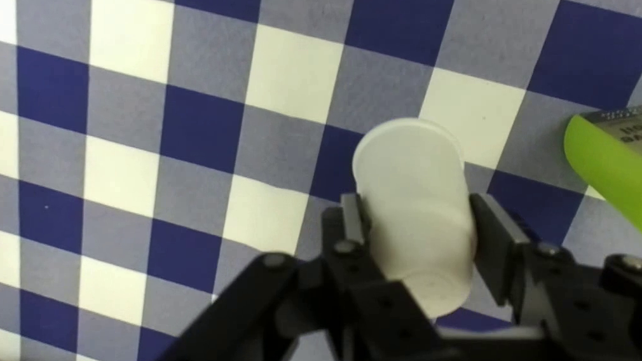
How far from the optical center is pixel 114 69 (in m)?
0.248

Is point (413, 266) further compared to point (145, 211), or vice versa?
point (145, 211)

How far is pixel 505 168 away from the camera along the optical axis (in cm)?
22.6

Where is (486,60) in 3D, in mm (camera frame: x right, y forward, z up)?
(75, 210, 55)

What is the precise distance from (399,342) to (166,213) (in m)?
0.214

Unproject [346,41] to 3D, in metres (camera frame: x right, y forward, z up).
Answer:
(0.012, 0.219, 0.066)

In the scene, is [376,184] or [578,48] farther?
[578,48]

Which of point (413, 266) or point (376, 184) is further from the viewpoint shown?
point (376, 184)

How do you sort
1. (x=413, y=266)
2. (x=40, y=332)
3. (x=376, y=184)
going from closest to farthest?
(x=413, y=266) < (x=376, y=184) < (x=40, y=332)

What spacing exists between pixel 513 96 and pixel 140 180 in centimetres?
20.4

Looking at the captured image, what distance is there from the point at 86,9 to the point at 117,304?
0.181m

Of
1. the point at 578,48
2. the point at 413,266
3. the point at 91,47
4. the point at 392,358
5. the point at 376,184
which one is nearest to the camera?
the point at 392,358

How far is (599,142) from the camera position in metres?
0.179

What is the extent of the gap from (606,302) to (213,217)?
0.209 metres

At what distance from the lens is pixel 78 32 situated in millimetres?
245

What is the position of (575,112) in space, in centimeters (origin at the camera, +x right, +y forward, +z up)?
(11.6, 21.0, 3.1)

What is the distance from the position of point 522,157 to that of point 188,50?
0.173m

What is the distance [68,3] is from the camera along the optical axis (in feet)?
0.790

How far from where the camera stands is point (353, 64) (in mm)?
222

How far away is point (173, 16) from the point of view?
232 millimetres

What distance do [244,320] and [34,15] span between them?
0.232m

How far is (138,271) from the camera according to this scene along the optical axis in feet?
0.958

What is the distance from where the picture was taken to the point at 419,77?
21.8cm
